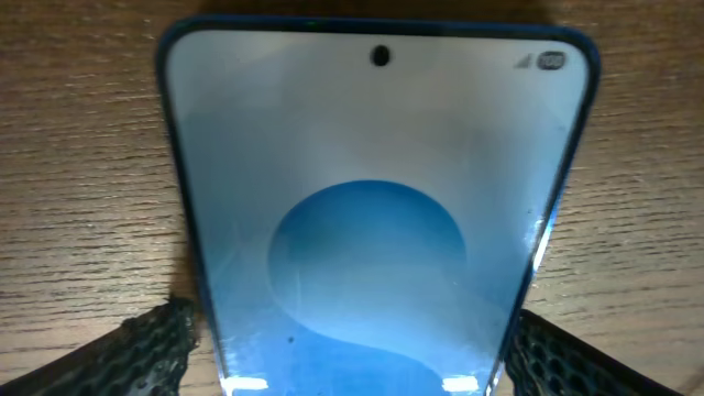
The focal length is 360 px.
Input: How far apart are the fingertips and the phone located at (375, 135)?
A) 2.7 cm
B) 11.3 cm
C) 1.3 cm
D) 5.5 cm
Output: D
